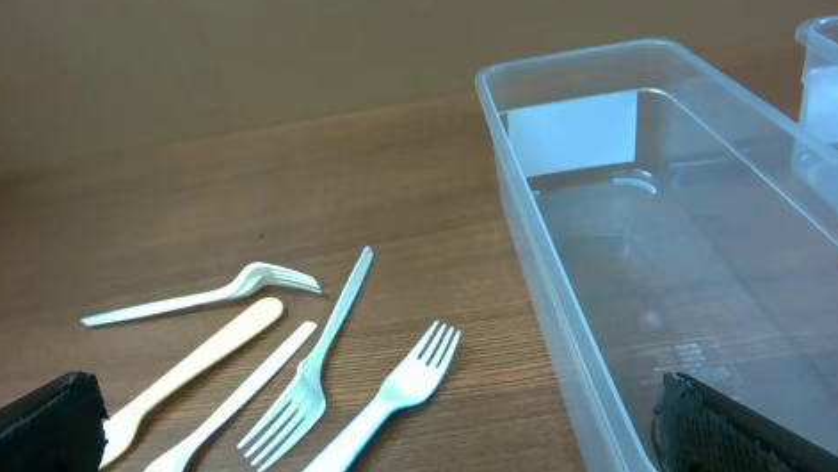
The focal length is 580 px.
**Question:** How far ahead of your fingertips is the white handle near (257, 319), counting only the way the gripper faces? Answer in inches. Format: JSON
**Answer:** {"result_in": 8.8}

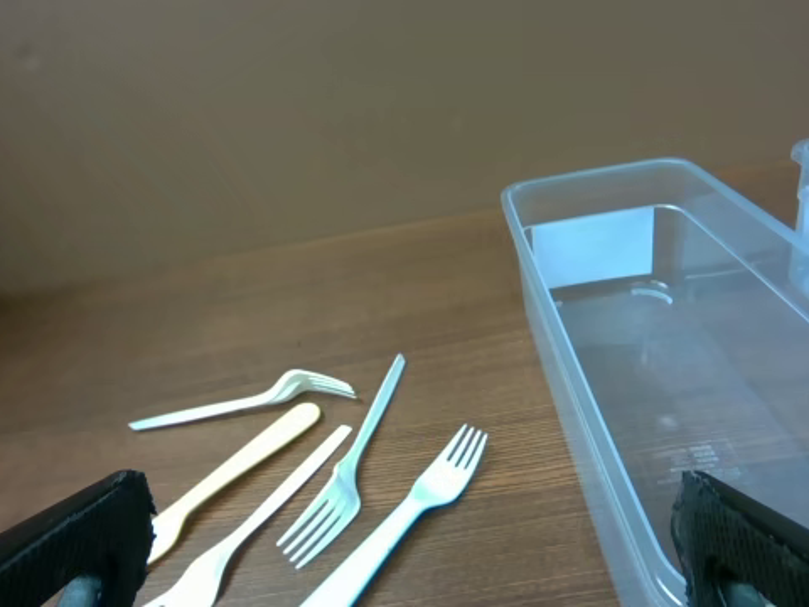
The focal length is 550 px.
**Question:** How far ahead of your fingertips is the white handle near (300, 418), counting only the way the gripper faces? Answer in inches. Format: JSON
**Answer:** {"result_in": 8.9}

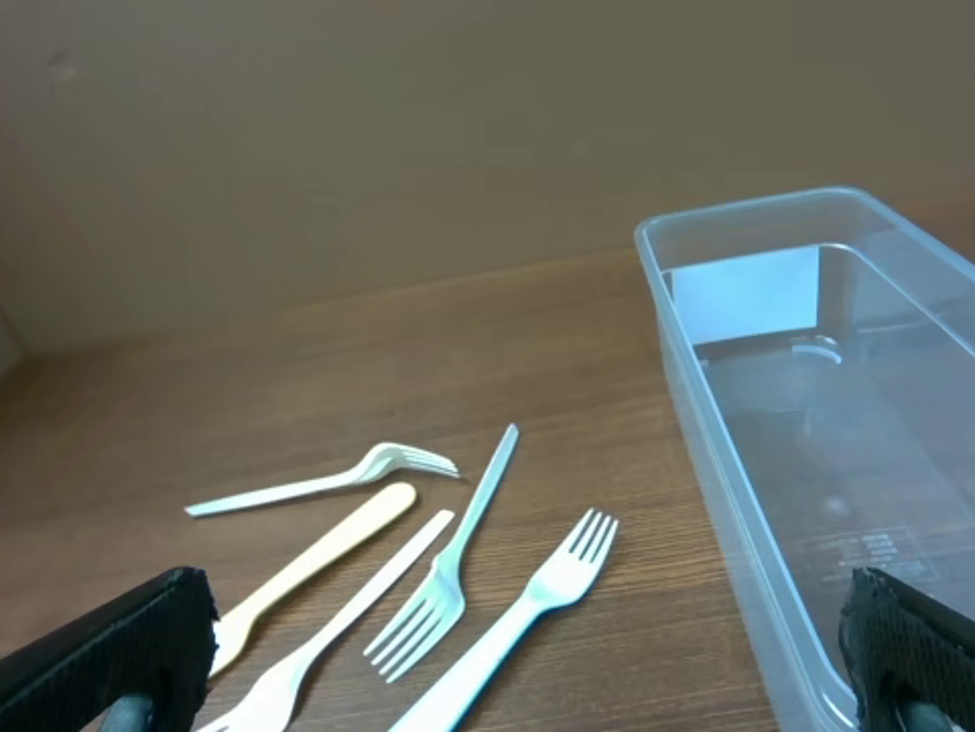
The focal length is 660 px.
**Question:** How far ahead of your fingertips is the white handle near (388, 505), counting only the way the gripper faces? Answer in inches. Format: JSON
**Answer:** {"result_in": 8.8}

